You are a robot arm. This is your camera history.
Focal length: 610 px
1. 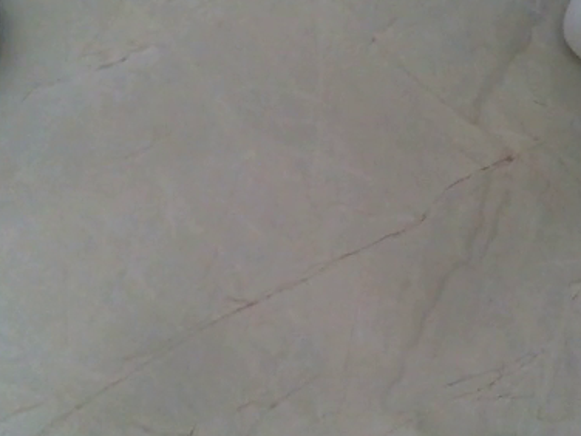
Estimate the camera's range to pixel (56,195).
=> 168 millimetres
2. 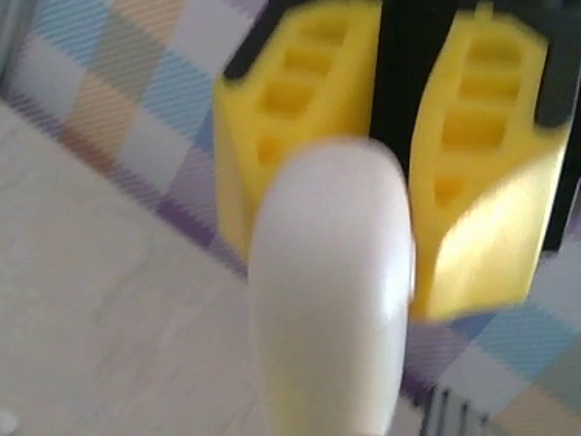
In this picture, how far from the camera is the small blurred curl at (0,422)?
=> 430 millimetres
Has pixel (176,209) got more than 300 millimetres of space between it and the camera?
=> yes
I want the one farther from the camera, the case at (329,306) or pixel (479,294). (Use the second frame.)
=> pixel (479,294)
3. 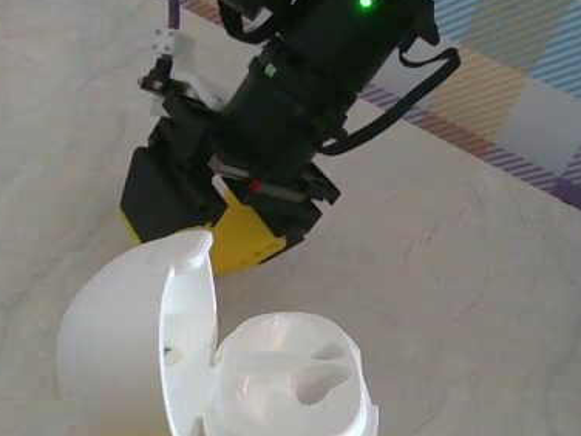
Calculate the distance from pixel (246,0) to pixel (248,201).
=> 99 millimetres
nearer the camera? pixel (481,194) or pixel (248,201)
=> pixel (248,201)
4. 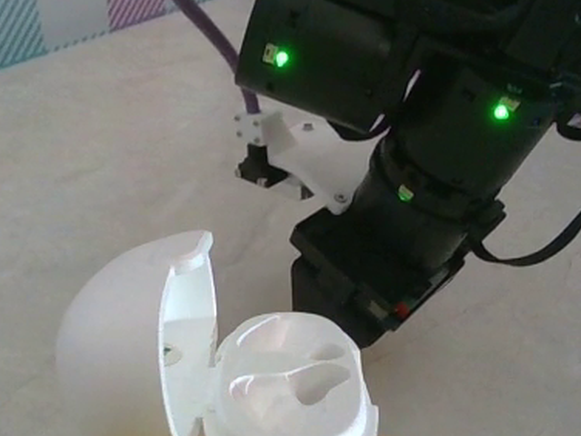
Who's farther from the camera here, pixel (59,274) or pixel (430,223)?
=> pixel (59,274)
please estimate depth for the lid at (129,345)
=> 63 millimetres
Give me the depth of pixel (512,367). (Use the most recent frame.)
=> 379 millimetres
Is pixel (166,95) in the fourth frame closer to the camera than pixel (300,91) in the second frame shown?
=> no
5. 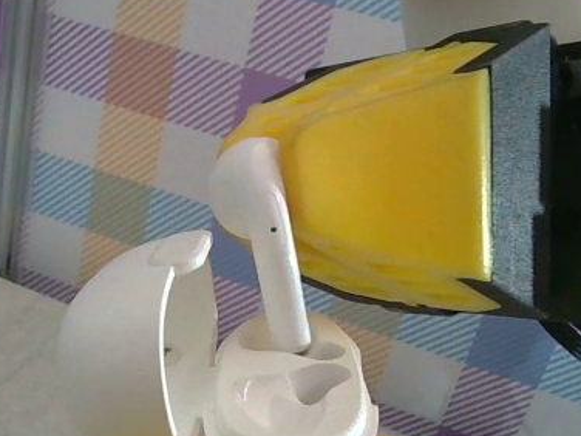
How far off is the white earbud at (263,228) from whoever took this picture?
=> 84 millimetres
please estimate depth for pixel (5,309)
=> 723 millimetres
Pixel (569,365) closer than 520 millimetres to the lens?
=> no
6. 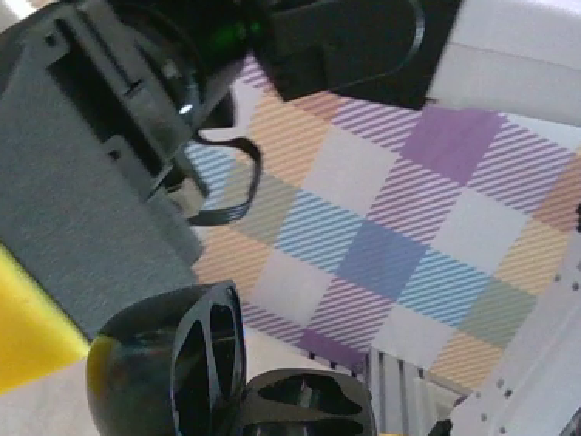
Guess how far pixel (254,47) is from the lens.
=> 233 millimetres
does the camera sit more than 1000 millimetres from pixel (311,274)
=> no
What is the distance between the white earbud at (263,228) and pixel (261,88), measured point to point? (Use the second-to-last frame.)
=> 660 millimetres
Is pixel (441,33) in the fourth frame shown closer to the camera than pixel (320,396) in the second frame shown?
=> no
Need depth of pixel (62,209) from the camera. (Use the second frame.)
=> 670 millimetres
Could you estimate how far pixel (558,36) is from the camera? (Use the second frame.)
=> 117 millimetres
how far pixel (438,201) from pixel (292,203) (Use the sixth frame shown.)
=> 175 millimetres
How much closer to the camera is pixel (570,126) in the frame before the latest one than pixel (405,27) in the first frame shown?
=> 56 millimetres
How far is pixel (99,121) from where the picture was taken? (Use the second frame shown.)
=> 833 millimetres
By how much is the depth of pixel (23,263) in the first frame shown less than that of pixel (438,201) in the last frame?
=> 566 millimetres
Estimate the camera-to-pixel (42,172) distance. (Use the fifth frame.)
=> 830 millimetres
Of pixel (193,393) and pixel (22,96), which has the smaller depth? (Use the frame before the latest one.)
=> pixel (193,393)
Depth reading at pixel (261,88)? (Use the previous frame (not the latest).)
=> 725 millimetres
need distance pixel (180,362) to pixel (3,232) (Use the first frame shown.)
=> 59 millimetres
